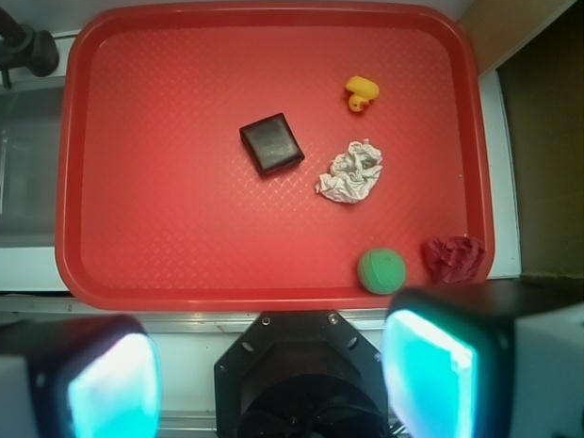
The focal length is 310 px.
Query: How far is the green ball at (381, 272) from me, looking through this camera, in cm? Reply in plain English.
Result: I'd estimate 28.6 cm.
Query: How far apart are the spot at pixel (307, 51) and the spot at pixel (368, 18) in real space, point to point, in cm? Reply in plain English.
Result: Roughly 7.6 cm.
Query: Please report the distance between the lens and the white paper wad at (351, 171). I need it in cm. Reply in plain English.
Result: The depth is 31.3 cm.
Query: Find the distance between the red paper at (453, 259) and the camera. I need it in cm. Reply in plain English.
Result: That's 29.9 cm.
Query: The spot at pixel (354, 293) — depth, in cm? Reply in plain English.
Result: Approximately 29.5 cm.
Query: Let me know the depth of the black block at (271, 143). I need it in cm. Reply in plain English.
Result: Depth: 29.2 cm.
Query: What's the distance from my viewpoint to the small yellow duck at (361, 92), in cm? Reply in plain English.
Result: It's roughly 31.5 cm from the lens.
